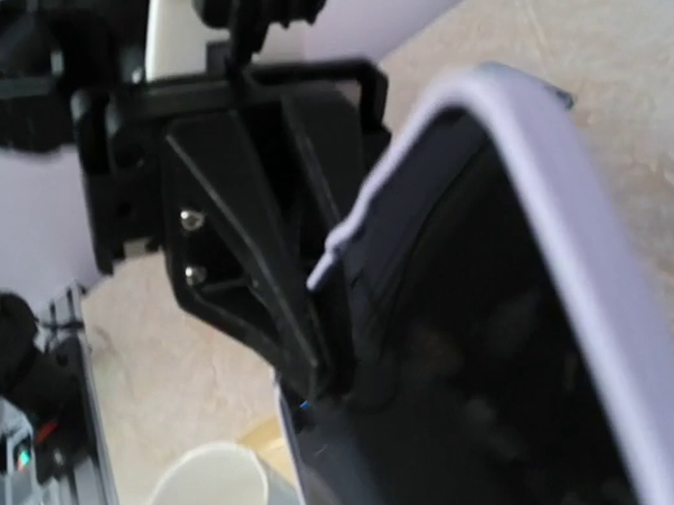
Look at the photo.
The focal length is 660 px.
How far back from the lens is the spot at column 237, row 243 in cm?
The estimated depth of the spot at column 237, row 243 from the camera is 16.4cm.

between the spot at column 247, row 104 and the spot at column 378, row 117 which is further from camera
Of the spot at column 247, row 104 and the spot at column 378, row 117, the more remote from the camera is the spot at column 378, row 117.

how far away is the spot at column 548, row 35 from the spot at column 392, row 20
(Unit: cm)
The spot at column 548, row 35 lies at a distance from the spot at column 392, row 20 of about 25.6cm.

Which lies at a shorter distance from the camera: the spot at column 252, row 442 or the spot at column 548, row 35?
Comparing the spot at column 252, row 442 and the spot at column 548, row 35, the smaller distance from the camera belongs to the spot at column 252, row 442.

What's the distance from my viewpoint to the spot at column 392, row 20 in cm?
The spot at column 392, row 20 is at a depth of 86.2cm.

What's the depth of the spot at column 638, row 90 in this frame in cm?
From the lens, the spot at column 638, row 90 is about 54.1cm away.

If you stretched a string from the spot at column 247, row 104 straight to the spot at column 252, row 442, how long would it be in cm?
The distance of the spot at column 247, row 104 from the spot at column 252, row 442 is about 33.3cm.

